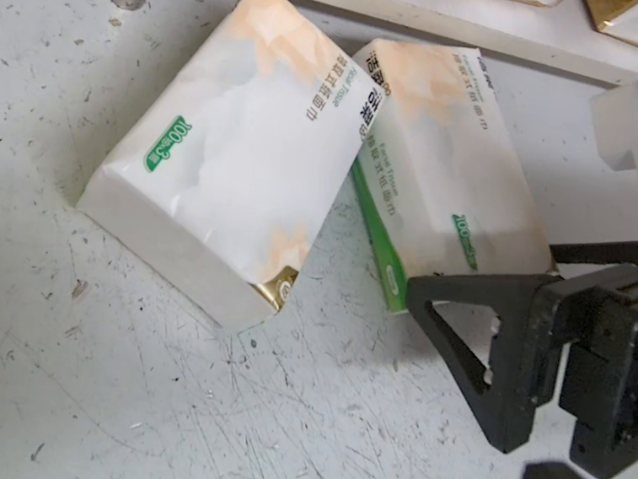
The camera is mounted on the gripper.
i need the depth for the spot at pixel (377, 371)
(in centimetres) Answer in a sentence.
The camera sees the spot at pixel (377, 371) at a depth of 30.9cm.
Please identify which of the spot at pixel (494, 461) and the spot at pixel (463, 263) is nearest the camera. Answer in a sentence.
From the camera's viewpoint, the closer of the spot at pixel (494, 461) and the spot at pixel (463, 263) is the spot at pixel (463, 263).
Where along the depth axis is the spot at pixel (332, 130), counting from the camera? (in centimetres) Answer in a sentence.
By my estimate, the spot at pixel (332, 130) is 26.0cm from the camera.
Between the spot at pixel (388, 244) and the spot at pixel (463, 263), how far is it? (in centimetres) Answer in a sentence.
A straight line from the spot at pixel (463, 263) to the spot at pixel (388, 244) would be 4.1cm long.
